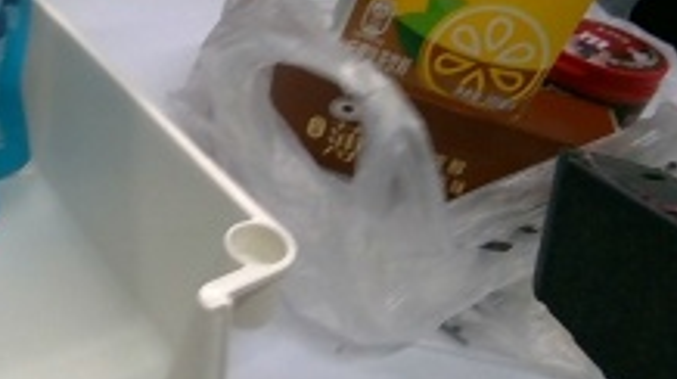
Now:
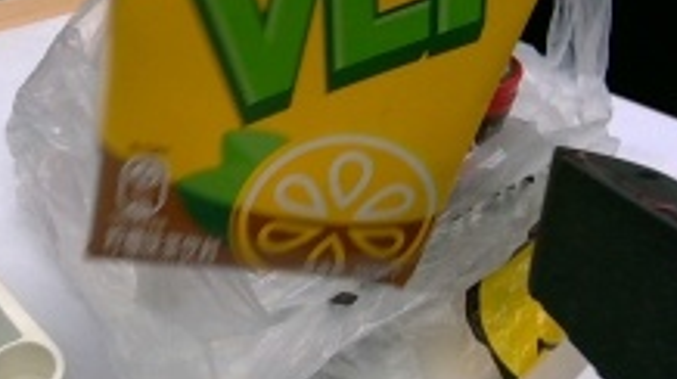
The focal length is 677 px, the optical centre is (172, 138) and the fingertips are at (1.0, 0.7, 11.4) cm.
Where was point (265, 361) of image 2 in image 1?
[424, 289]
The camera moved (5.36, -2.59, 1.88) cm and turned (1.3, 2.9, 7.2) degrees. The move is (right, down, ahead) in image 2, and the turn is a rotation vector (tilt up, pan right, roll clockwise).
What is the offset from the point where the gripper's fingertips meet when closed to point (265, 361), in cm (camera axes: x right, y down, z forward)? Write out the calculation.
In image 1: (424, 289)
Lens distortion: small
With the camera's turn undone = (424, 289) rotated by (-1.3, -2.9, -7.2) degrees = (404, 272)
Parallax in x = 404 − 265 = 139 px
Pixels from centre = 404 − 172 = 232 px
Depth = (focal length × move right − pixels from centre × move ahead) / parallax = (677 × 5.36 − 232 × 1.88) / 139 = (3628.72 − 436.16) / 139 = 3192.56 / 139 = 23.0 cm
Right of the camera = (x − centre x) × depth / focal length = (265 − 172) × 23.0 / 677 = 3.2 cm
Down from the camera = (y − centre y) × depth / focal length = (361 − 138) × 23.0 / 677 = 7.6 cm
Offset = (right, down, depth) − fingertips = (3.2, 7.6, 23.0) − (1.0, 0.7, 11.4) = (2.2, 6.9, 11.6) cm
Is that point where the fingertips would close? no
